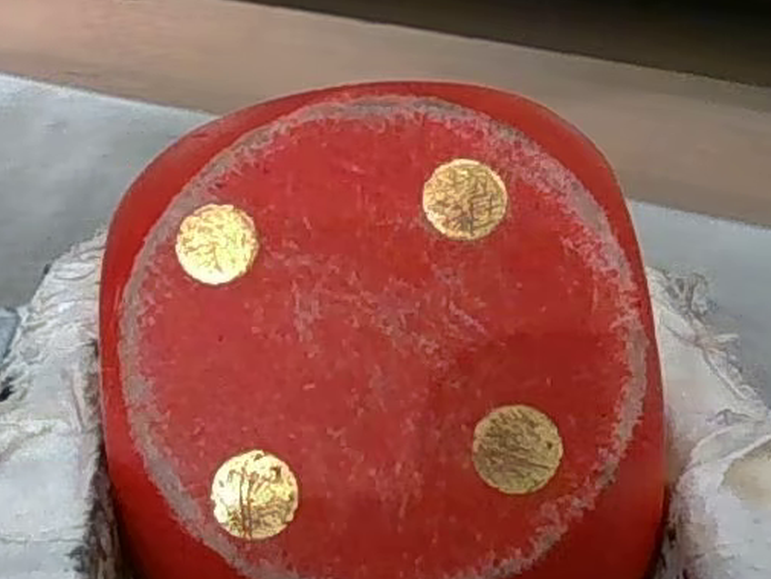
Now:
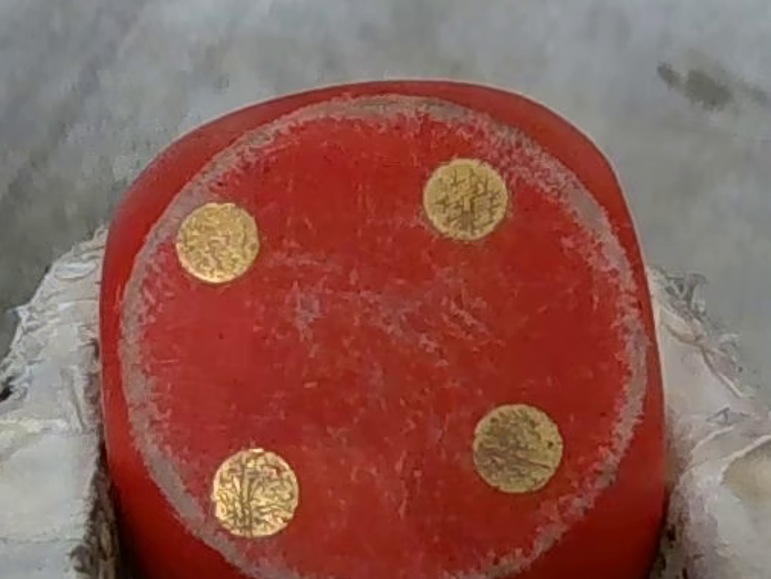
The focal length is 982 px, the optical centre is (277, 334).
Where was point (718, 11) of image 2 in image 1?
[666, 234]
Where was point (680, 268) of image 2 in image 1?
hidden
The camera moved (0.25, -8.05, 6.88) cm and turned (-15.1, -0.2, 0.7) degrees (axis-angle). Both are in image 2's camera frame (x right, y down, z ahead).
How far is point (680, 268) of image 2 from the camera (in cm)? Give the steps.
In image 1: hidden, so can't triangulate
Depth ~ 82.8 cm
